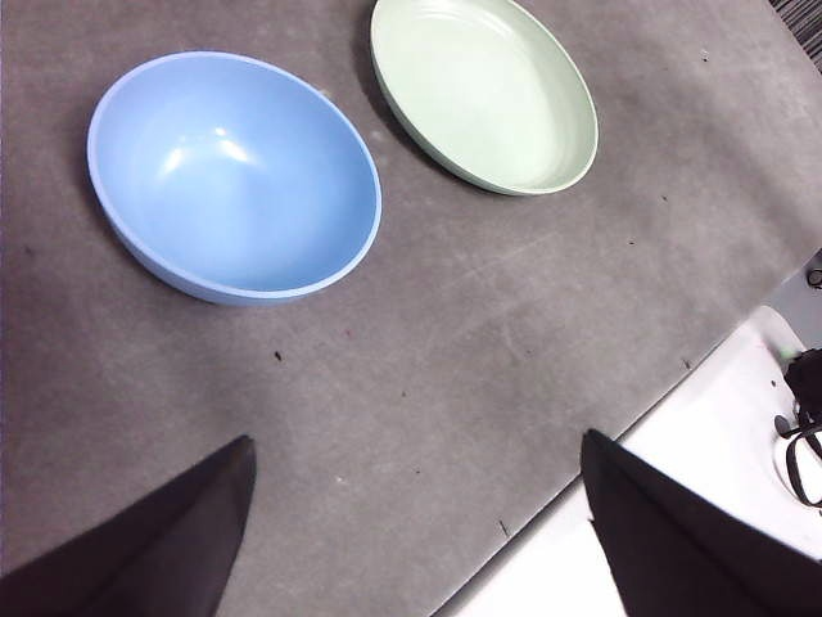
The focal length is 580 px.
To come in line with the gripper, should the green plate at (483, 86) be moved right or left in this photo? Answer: left
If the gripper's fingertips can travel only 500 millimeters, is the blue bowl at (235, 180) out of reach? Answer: no
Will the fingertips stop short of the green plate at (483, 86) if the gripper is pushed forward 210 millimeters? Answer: yes
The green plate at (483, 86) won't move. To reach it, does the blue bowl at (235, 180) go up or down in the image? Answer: up
